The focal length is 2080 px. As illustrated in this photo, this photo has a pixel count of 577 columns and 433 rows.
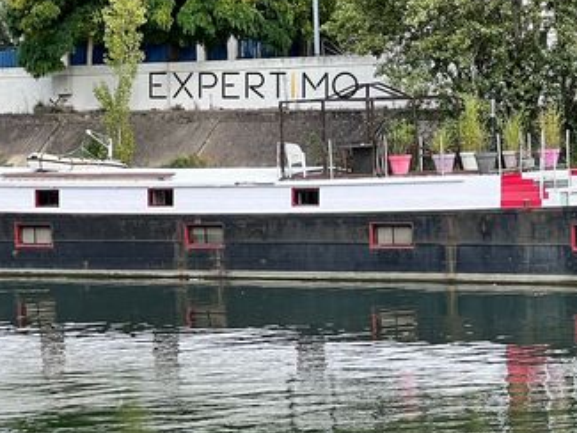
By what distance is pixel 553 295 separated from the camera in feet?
181

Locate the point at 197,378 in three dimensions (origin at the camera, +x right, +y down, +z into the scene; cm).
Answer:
(-185, 332, 4245)

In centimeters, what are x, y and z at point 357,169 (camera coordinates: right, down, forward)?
(205, -139, 6150)

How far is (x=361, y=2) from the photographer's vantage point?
229ft

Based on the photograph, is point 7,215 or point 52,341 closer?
point 52,341

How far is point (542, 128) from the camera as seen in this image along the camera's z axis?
204 feet

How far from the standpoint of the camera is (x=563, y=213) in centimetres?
5665

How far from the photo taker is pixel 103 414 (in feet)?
126

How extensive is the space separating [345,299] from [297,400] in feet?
57.0

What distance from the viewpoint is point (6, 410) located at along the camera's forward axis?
3913cm

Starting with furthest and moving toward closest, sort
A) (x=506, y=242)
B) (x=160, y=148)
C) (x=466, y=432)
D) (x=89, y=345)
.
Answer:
(x=160, y=148) → (x=506, y=242) → (x=89, y=345) → (x=466, y=432)

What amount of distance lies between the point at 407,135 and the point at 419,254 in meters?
7.42

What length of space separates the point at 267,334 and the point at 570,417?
547 inches

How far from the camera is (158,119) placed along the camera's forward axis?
7888 cm

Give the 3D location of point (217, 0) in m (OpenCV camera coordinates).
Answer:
(-2.66, -8.07, 78.02)

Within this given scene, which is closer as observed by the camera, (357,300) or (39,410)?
(39,410)

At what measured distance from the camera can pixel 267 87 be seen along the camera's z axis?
7744cm

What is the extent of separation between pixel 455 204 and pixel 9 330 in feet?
45.6

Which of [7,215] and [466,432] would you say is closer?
[466,432]

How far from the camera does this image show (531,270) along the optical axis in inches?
2270

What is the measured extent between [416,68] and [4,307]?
17940 millimetres

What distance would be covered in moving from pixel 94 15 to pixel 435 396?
42856 mm

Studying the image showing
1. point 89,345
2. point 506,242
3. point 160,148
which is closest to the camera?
point 89,345
